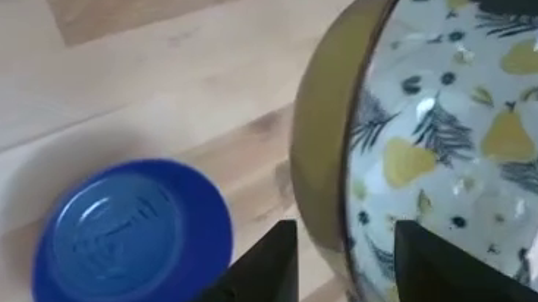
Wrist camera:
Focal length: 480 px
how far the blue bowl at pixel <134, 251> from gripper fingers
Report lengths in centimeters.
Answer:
23.6
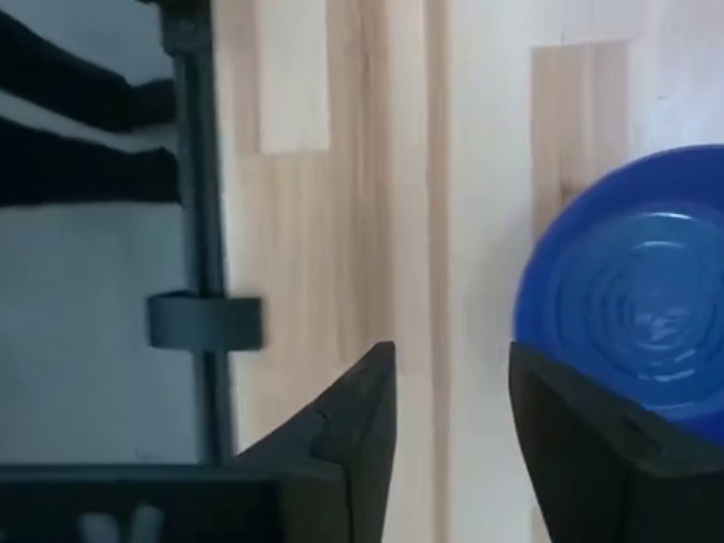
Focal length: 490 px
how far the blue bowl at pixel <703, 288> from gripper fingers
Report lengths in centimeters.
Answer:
13.1
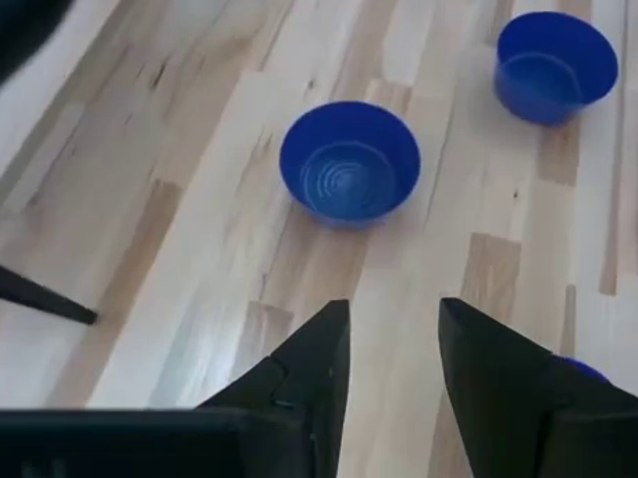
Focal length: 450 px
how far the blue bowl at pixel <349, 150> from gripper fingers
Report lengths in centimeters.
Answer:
35.3
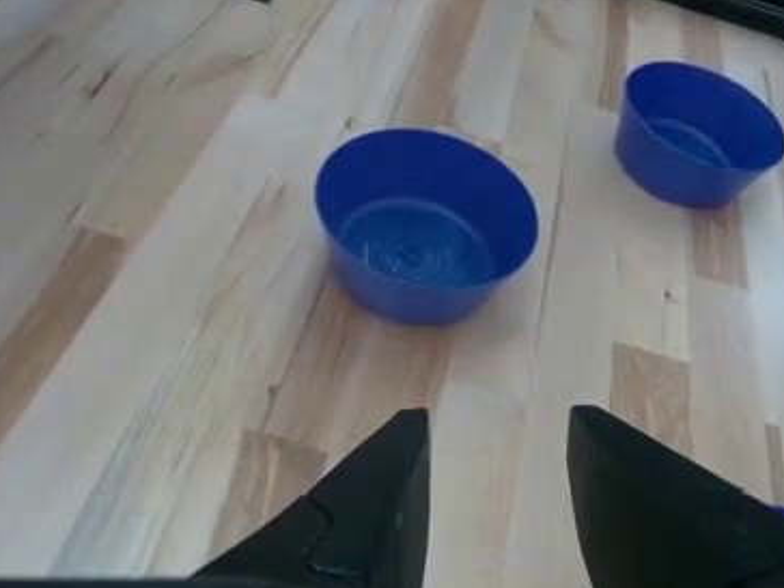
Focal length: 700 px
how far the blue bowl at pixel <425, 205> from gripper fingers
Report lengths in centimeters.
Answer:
33.7
